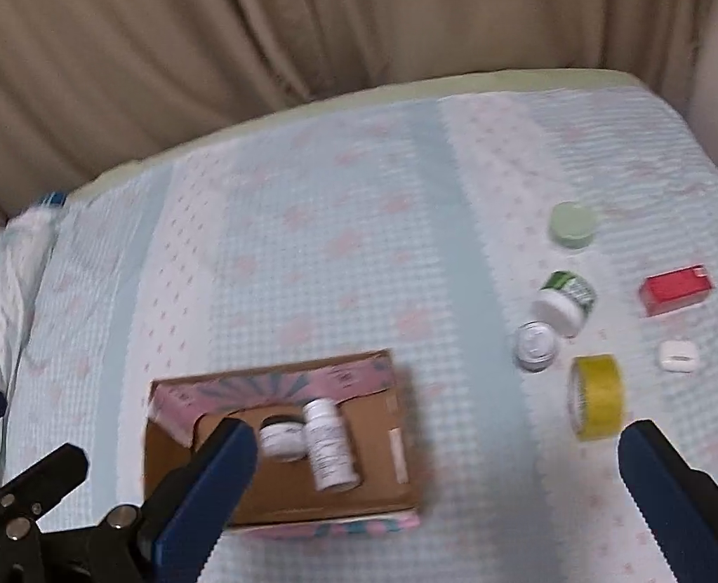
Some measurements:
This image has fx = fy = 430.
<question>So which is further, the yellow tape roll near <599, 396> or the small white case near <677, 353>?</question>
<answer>The small white case.</answer>
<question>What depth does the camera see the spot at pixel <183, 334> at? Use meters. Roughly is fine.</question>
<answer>0.64 m.</answer>
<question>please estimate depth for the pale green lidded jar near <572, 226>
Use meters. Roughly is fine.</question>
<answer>0.54 m.</answer>
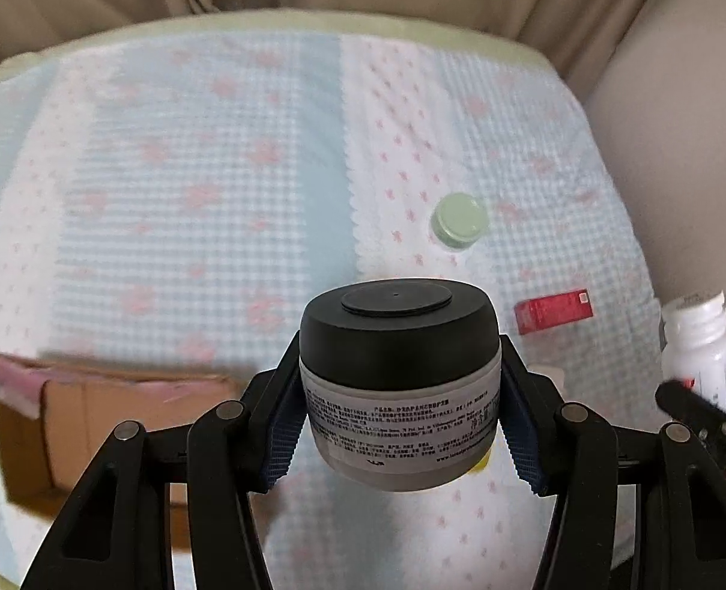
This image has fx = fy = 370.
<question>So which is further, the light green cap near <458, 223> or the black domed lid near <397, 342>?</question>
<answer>The light green cap.</answer>
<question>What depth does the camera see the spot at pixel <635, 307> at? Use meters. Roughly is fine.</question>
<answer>0.49 m.</answer>
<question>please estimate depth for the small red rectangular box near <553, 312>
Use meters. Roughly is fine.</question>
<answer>0.44 m.</answer>
